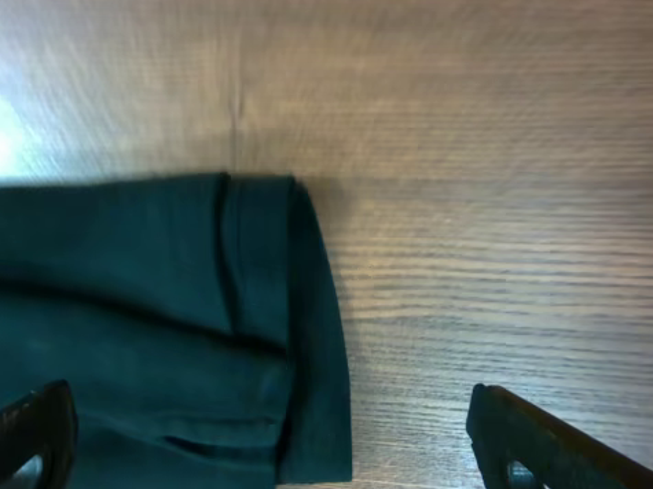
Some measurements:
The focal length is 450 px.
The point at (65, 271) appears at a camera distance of 16.2 cm.
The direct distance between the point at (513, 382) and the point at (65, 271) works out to 17.4 cm.
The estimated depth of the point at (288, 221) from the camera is 15.8 cm.
